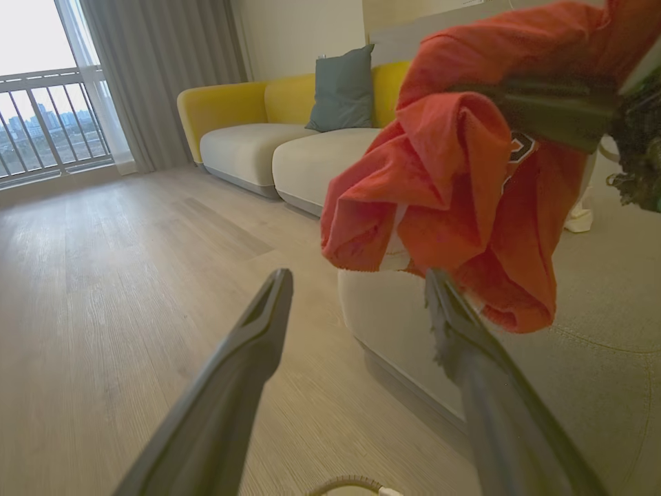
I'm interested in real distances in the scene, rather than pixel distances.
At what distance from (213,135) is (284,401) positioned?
2.242 metres

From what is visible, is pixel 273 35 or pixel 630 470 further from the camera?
pixel 273 35

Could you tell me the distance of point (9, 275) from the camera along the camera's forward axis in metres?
1.600

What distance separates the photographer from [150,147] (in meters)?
3.310

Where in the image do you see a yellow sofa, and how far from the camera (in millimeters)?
(239, 111), 2796 millimeters

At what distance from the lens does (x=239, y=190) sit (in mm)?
2335

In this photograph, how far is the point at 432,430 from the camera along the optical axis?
0.619 meters

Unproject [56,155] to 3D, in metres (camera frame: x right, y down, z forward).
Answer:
(-2.338, -0.794, 3.043)

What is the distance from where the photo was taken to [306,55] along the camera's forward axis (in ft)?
8.986

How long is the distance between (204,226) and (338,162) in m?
0.856

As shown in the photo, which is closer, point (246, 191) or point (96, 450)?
point (96, 450)

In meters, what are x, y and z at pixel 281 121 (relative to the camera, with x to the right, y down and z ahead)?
(-0.383, -1.002, 2.696)

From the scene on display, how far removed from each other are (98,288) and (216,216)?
0.698m

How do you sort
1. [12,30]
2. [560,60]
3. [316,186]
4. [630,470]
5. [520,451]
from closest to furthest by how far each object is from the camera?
1. [520,451]
2. [560,60]
3. [630,470]
4. [316,186]
5. [12,30]

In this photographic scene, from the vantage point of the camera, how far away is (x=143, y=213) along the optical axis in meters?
2.154

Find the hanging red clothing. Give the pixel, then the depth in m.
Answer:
(453, 186), 0.159 m

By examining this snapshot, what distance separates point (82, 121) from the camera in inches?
121.48

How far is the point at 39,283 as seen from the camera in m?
1.474

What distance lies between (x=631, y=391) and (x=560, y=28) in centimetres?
36.2
